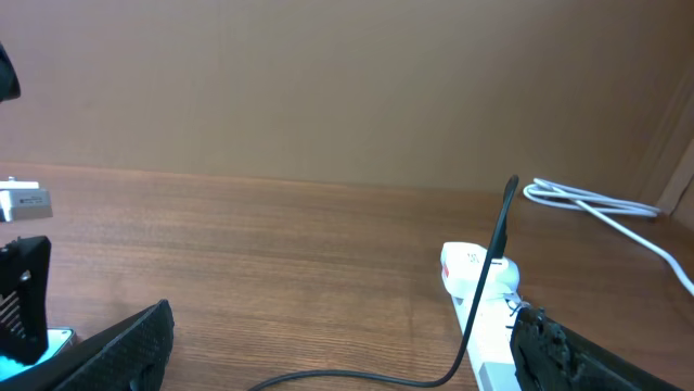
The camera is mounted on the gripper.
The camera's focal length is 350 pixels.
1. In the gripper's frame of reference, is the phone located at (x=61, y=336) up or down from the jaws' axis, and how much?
Down 161 mm
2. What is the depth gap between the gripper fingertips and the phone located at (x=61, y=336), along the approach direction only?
146 mm
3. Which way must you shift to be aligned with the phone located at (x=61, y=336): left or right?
Left
